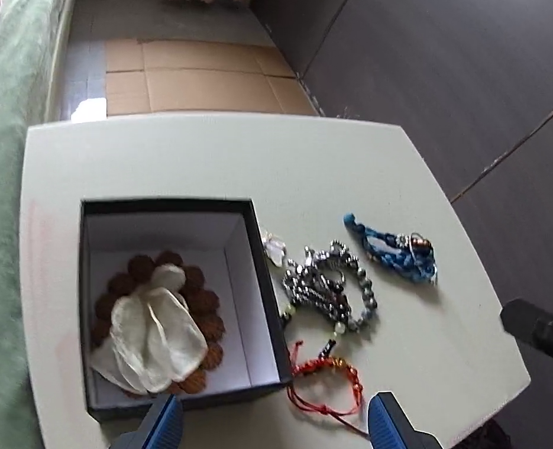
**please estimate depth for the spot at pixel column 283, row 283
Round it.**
About 27 cm.

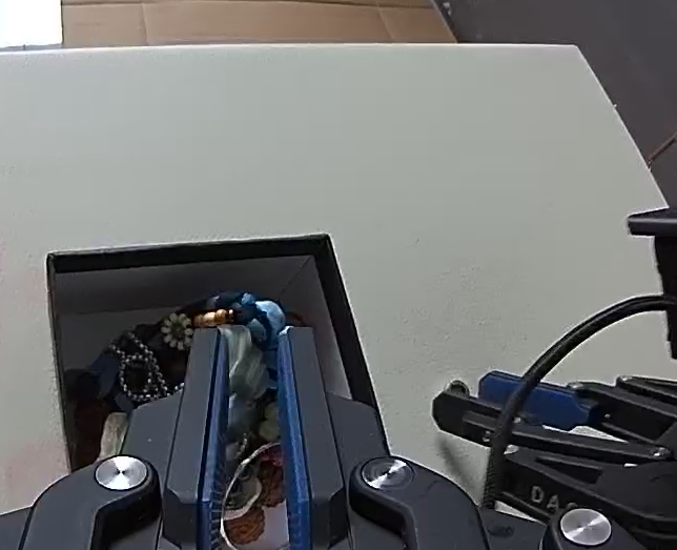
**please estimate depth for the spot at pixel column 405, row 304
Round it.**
About 31 cm.

